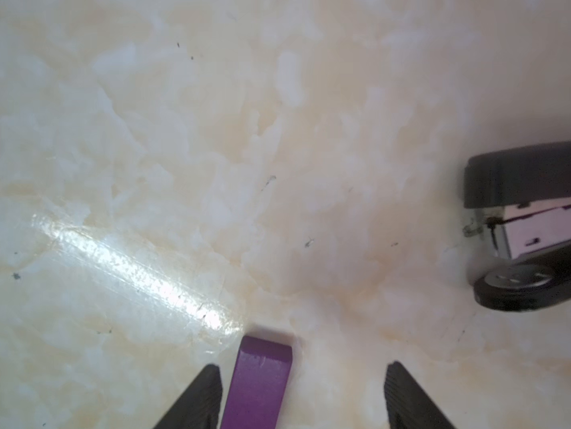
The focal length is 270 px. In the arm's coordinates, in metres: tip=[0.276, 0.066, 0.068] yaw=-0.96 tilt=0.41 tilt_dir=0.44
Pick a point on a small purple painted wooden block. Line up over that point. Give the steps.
Small purple painted wooden block: at (256, 401)
Going straight down, the gripper lands at: (292, 314)
Error right in the picture ≈ -0.019 m
Error up in the picture ≈ -0.039 m
Picture right, in the arm's axes = (cos(yaw), sin(yaw)) = (cos(-0.96), sin(-0.96)) = (0.574, -0.819)
Picture up, in the arm's axes = (-sin(yaw), cos(yaw)) = (0.819, 0.574)
Move = error right × picture right + error up × picture up = -0.019 × (0.574, -0.819) + (-0.039) × (0.819, 0.574) = (-0.043, -0.007) m
Goal = tip + move = (0.276, 0.066) + (-0.043, -0.007) = (0.233, 0.059) m
Distance to move = √((-0.043)² + (-0.007)²) = 0.044 m
Lined up to begin with (within 0.02 m)? 0.044 ≥ 0.02, so no
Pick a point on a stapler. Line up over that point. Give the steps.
Stapler: at (566, 226)
Going straight down, the gripper lands at: (292, 314)
Error right in the picture ≈ 0.133 m
Error up in the picture ≈ 0.049 m
Picture right, in the arm's axes = (cos(yaw), sin(yaw)) = (cos(-0.96), sin(-0.96)) = (0.574, -0.819)
Picture up, in the arm's axes = (-sin(yaw), cos(yaw)) = (0.819, 0.574)
Move = error right × picture right + error up × picture up = 0.133 × (0.574, -0.819) + 0.049 × (0.819, 0.574) = (0.116, -0.081) m
Goal = tip + move = (0.276, 0.066) + (0.116, -0.081) = (0.392, -0.015) m
Distance to move = √(0.116² + (-0.081)²) = 0.141 m
Lined up to begin with (within 0.02 m)? 0.141 ≥ 0.02, so no
